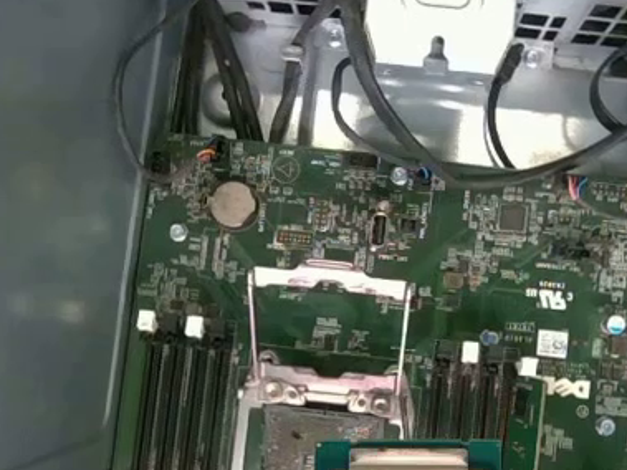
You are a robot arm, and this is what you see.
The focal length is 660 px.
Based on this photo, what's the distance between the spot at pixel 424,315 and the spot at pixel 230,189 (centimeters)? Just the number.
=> 10.1
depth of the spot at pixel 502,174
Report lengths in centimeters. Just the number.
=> 28.0
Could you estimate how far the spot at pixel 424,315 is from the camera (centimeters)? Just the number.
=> 28.2
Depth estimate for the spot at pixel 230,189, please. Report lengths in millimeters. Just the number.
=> 293
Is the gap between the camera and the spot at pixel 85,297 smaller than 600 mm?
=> Yep
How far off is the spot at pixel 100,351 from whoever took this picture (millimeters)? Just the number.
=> 274
